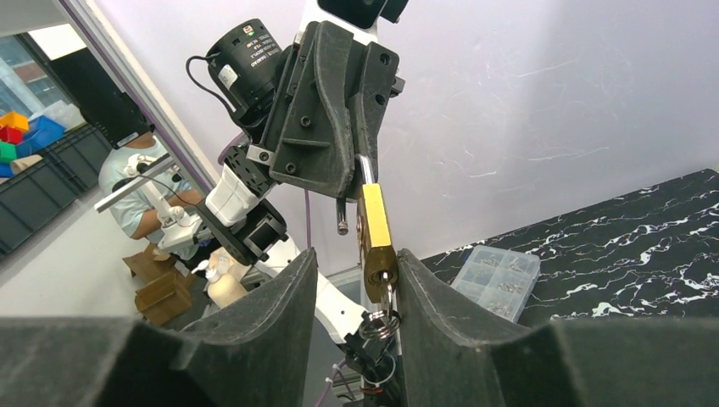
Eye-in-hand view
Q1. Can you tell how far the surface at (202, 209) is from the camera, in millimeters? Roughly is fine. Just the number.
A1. 541

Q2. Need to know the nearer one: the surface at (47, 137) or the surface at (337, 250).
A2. surface at (337, 250)

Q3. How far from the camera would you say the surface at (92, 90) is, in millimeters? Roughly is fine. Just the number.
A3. 763

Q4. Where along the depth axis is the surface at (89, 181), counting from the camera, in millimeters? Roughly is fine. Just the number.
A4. 2421

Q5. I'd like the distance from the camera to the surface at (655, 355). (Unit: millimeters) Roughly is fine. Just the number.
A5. 32

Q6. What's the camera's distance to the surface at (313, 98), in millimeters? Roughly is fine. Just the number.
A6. 220

